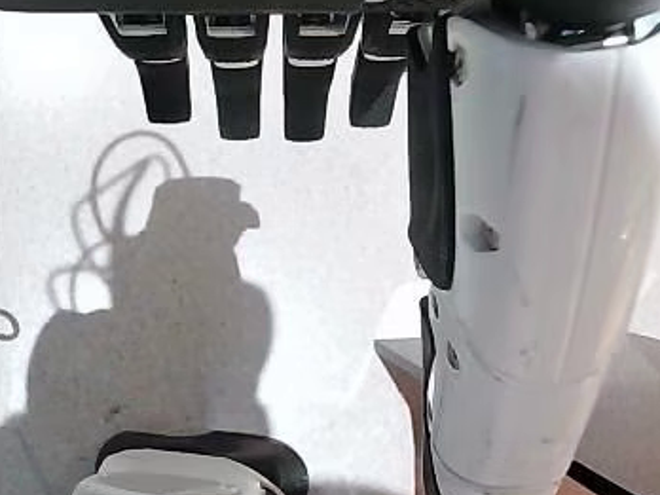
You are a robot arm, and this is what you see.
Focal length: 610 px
What's the depth of pixel <190, 160> in this frame? A rough figure will do. 0.59 meters
Would you say pixel <346, 363> sits under 1 meter away from the camera? yes
Report the depth value at pixel <264, 304>. A rough figure will do. 0.59 meters
Can you measure pixel <346, 363> to pixel <190, 160>? A rough figure will do. 0.24 meters
Find out if pixel <298, 433> is farther than 1 meter from the camera no
Where along the depth axis is pixel <110, 234>, counting from the camera? A rough figure will do. 0.56 meters
How much distance separates the camera from pixel <124, 412>? A rough figure will do. 0.55 meters
